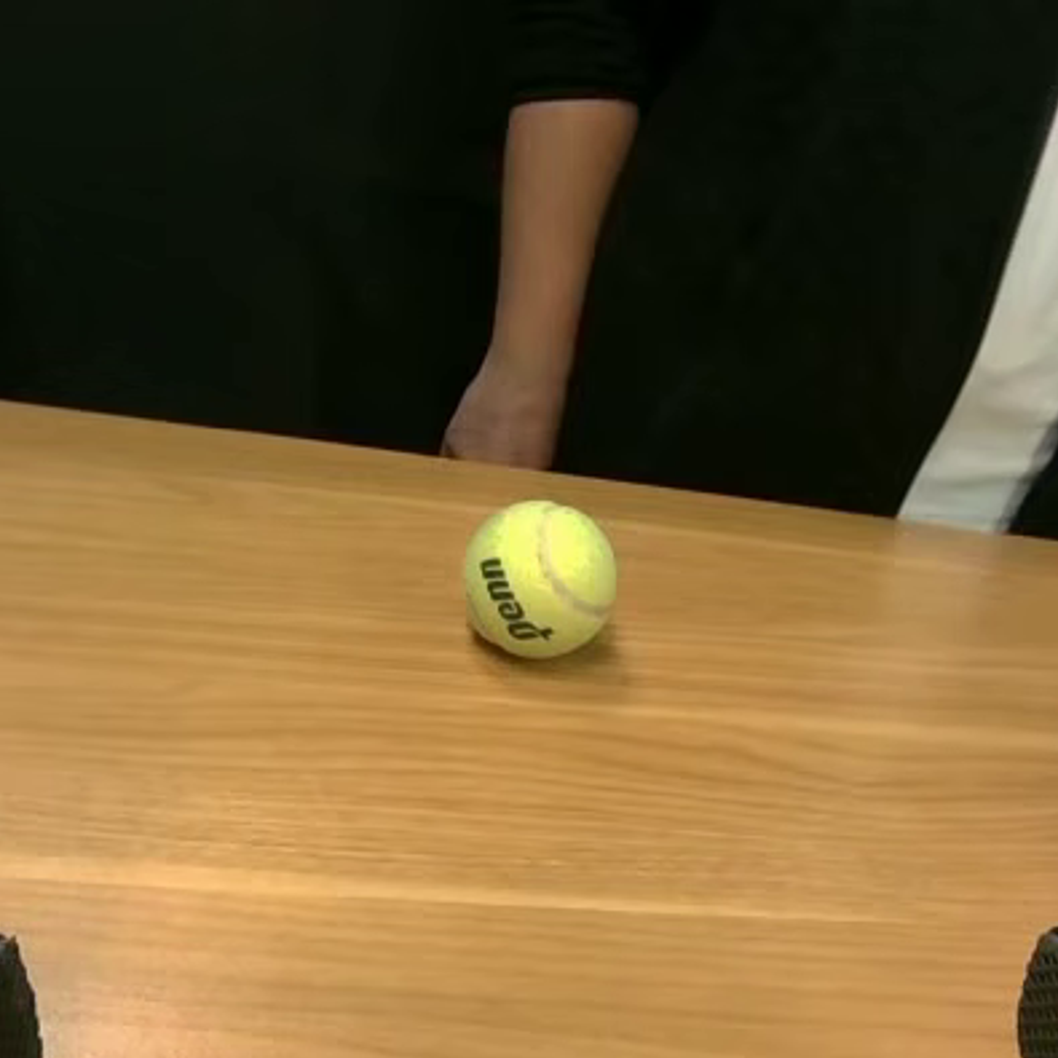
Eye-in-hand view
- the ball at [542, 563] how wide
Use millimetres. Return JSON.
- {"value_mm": 60}
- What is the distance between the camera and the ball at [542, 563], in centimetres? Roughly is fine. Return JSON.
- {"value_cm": 41}
